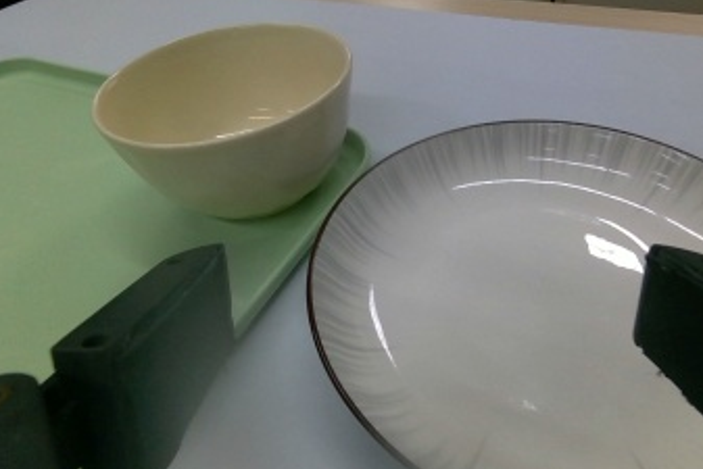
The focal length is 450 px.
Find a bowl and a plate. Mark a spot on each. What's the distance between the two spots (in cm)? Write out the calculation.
Bowl: pixel (228, 117), depth ≈ 27.1 cm
Plate: pixel (535, 297), depth ≈ 18.8 cm
Difference in the image plane ≈ 18.4 cm
Depth difference = 27.1 - 18.8 = 8.3 cm
Distance = √(difference in the image plane² + depth difference²) = √(18.4² + 8.3²) = 20.2 cm
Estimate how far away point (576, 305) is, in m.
0.184
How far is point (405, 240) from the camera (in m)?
0.206
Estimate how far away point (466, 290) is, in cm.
19.2
